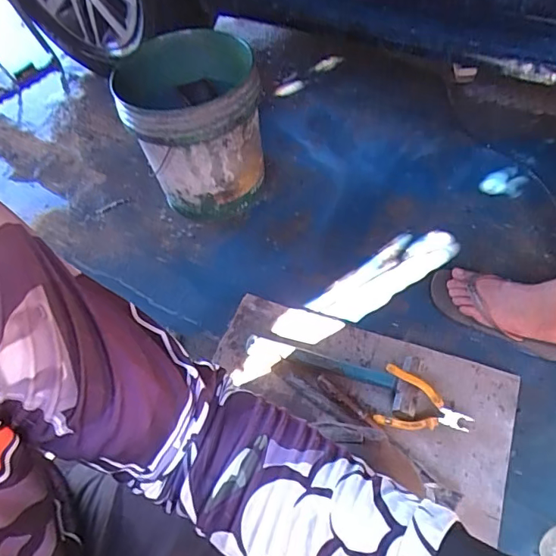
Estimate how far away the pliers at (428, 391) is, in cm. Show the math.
Opposite edges: (386, 365), (468, 431)
Actual span across the line of sight: about 17.5 cm
Apparent span = sqrt((468 - 386)^2 + (431 - 365)^2) = 105 px
Focal length: about 490 px
Depth = focal length * actual span / apparent span = 490 * 17.5 / 105 = 81.7 cm
